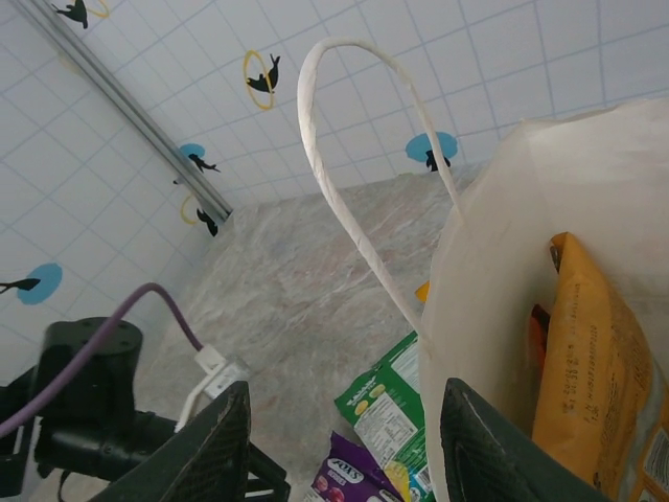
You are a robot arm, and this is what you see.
Q1. Aligning with the green packet. Lateral correction? Vertical correction?
A1. right 39 mm, then down 244 mm

Q2. Tell me the sideways offset of the bag located at <586, 175> relative to the end effector.
A2. right 126 mm

Q3. Find the depth of the green packet.
A3. 408 mm

Q4. Operator here: in the gripper camera, should I jog up or down to aim at the bag located at <586, 175>?
A4. up

